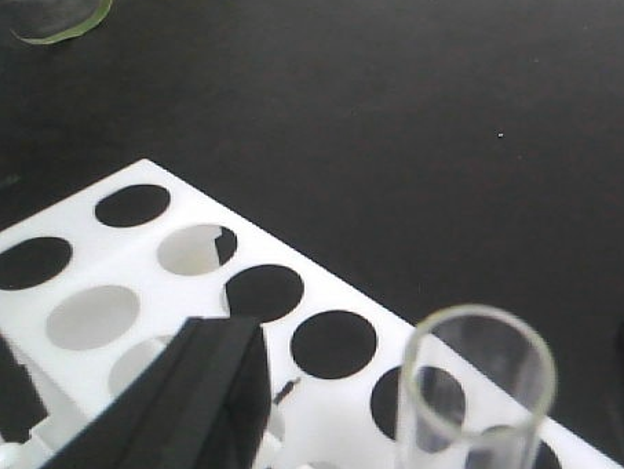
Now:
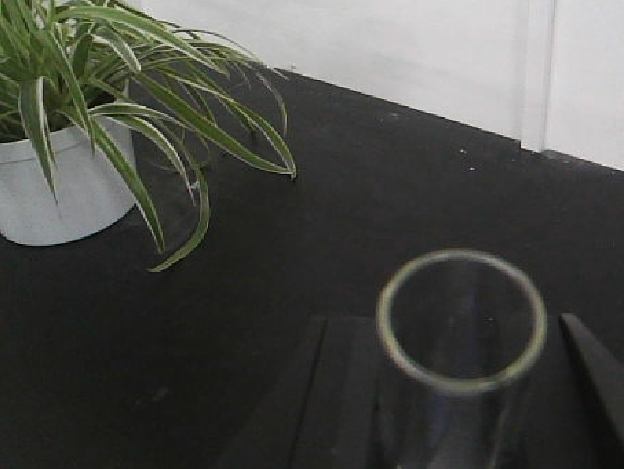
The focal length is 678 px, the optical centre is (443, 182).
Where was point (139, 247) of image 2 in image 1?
[16, 22]
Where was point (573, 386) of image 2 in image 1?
on the gripper
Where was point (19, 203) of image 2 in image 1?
out of view
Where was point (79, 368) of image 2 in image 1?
out of view
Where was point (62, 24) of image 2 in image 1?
out of view
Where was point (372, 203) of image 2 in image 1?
[336, 4]
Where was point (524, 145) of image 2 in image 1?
out of view
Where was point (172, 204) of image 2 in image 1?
out of view
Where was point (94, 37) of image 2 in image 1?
out of view
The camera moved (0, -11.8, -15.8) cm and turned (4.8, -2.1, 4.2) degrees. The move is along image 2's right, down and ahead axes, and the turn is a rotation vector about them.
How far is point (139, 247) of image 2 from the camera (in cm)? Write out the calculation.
Match in image 1: (16, 22)
Lens distortion: small
With the camera's turn undone = (16, 22) rotated by (-4.8, 2.1, -4.2) degrees = (47, 113)
Parallax in y = 113 - 247 = -134 px
Pixels from centre = 113 - 182 = -69 px
Depth = (focal length * move down - pixels from centre * move ahead) / parallax = (678 * (-11.8) - (-69) * (-15.8)) / (-134) = (-8000.4 - 1090.2) / (-134) = -9090.6 / (-134) = 67.8 cm
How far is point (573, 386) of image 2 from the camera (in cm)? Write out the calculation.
Match in image 1: it moves with the camera, so can't triangulate
Depth by eye: about 10.0 cm
